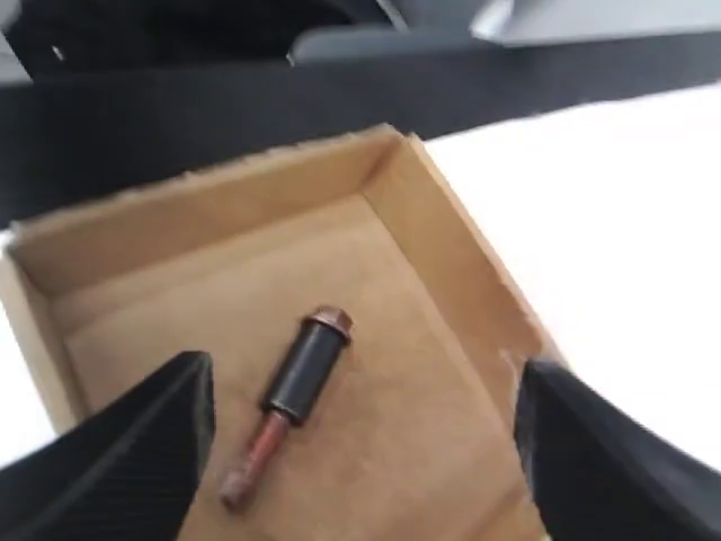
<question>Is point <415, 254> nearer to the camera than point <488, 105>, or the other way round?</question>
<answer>point <415, 254></answer>
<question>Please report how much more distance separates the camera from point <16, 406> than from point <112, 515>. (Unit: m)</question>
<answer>0.098</answer>
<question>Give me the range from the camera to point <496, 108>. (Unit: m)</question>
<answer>0.330</answer>
